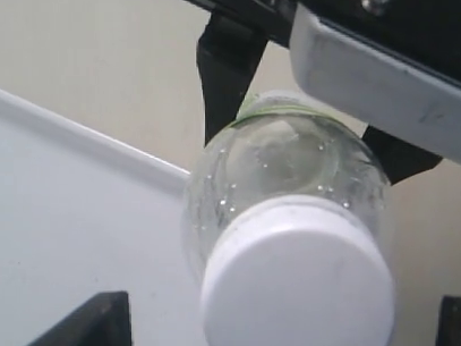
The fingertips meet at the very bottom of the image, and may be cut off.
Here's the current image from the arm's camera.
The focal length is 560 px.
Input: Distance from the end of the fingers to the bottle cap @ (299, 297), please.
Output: ~1.5 cm
